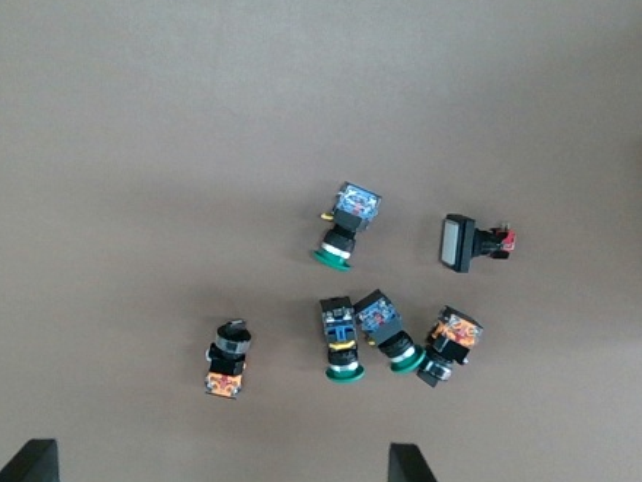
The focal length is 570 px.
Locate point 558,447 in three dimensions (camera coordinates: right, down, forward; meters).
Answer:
(0.253, 0.222, 0.625)

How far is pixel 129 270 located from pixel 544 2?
1.493ft

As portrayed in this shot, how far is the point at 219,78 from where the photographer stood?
0.510 meters

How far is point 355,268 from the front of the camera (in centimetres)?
56.1

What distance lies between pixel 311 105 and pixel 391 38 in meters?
0.092

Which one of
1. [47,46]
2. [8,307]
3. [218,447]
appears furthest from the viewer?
[218,447]

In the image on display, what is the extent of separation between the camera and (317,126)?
1.729ft

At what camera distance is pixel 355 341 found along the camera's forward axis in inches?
21.70

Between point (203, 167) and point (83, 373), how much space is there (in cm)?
25.1

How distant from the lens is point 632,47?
53.4 cm

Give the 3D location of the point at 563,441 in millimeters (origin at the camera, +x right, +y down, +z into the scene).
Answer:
(258, 215, 624)

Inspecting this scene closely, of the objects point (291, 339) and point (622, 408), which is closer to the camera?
point (291, 339)

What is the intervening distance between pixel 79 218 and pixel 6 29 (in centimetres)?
18.1

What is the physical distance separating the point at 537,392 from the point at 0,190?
57.9 cm

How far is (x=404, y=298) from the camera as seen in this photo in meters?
0.572

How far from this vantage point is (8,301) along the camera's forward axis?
542 millimetres

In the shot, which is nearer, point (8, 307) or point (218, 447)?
point (8, 307)

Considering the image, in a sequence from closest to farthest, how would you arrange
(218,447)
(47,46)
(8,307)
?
(47,46)
(8,307)
(218,447)

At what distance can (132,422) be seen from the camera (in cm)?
58.2

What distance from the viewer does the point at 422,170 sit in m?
0.544

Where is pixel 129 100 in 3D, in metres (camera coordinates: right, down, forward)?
(-0.177, -0.130, 0.508)

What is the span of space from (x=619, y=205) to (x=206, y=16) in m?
0.426

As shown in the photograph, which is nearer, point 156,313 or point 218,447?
point 156,313
